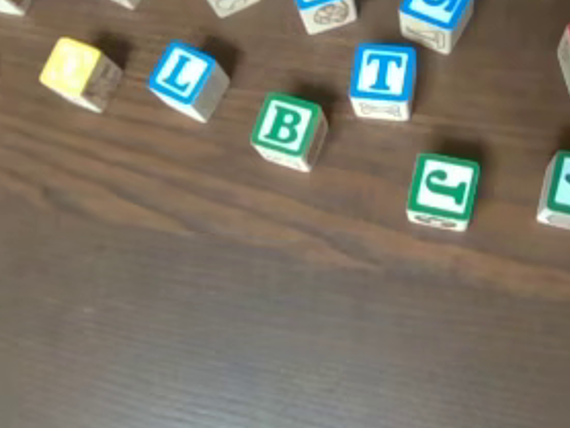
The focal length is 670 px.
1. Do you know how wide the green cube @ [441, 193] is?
31 mm.
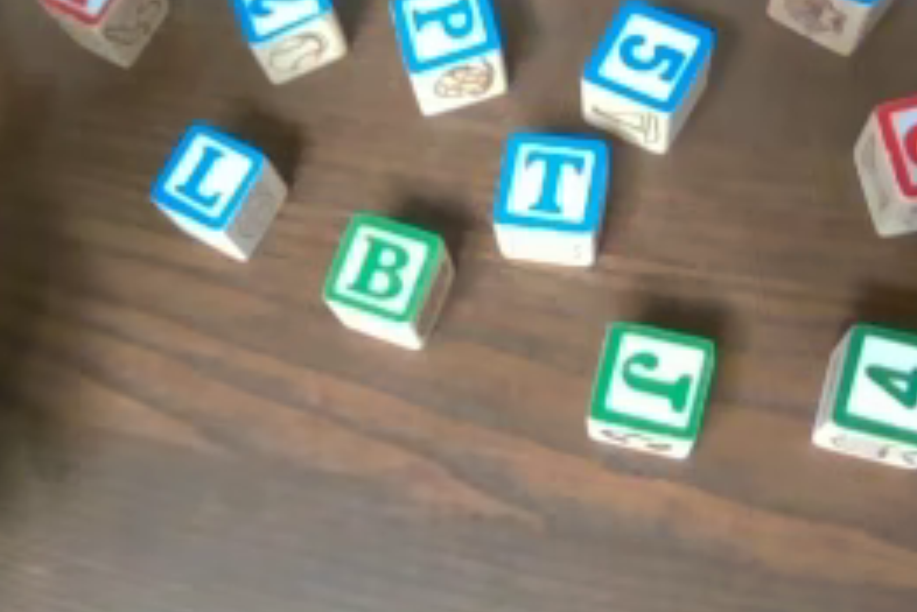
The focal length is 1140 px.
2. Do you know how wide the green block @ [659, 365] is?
30 mm.
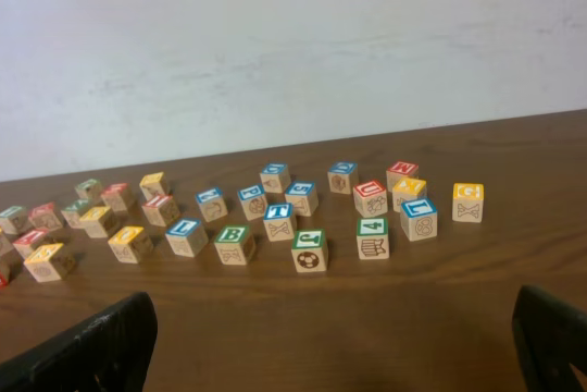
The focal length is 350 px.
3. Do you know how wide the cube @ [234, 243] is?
41 mm.
